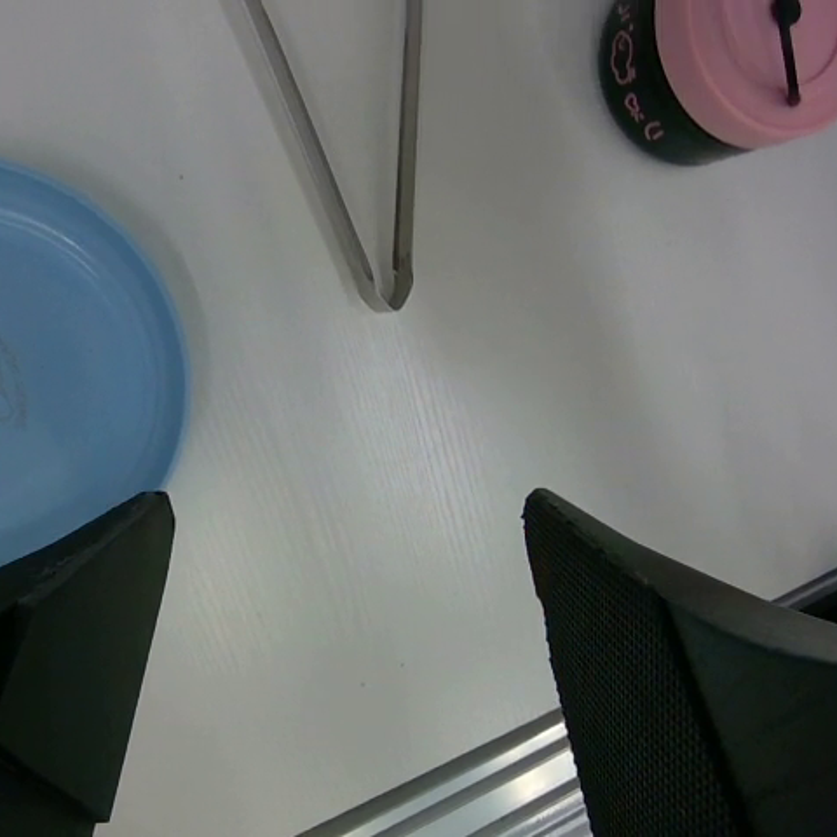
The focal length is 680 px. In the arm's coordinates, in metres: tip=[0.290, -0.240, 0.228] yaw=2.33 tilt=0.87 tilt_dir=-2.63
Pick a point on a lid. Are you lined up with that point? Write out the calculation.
Lid: at (719, 44)
Spot straight below the gripper: (234, 443)
Offset right in the image: about 0.228 m
Offset up in the image: about 0.193 m
Image right, in the arm's axes = (cos(yaw), sin(yaw)) = (cos(2.33), sin(2.33)) = (-0.688, 0.725)
Image up, in the arm's axes = (-sin(yaw), cos(yaw)) = (-0.725, -0.688)
Move = offset right * image right + offset up * image up = 0.228 * (-0.688, 0.725) + 0.193 * (-0.725, -0.688) = (-0.297, 0.033) m
Goal = tip + move = (0.290, -0.240) + (-0.297, 0.033) = (-0.007, -0.207) m
Distance to move = sqrt((-0.297)^2 + 0.033^2) = 0.299 m
Lined up (within 0.02 m)? 0.299 >= 0.02, so no
